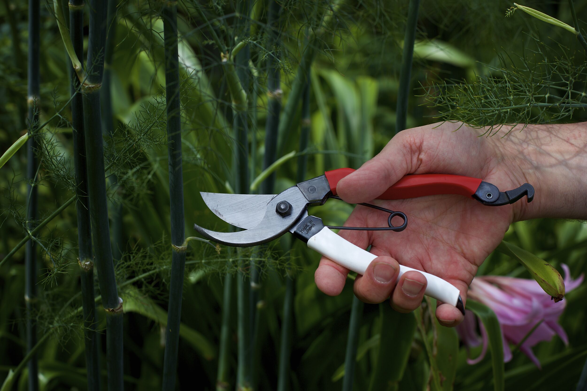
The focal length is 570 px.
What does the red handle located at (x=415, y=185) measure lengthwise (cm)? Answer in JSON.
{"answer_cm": 9.1}
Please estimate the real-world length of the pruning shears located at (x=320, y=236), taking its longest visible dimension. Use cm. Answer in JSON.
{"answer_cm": 20.2}
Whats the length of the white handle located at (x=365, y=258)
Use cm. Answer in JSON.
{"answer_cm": 9.2}
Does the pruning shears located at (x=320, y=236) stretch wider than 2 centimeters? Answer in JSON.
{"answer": true}
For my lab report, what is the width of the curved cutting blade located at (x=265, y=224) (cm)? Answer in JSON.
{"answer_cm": 1.8}
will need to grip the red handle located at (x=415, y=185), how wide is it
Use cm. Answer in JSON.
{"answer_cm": 1.4}
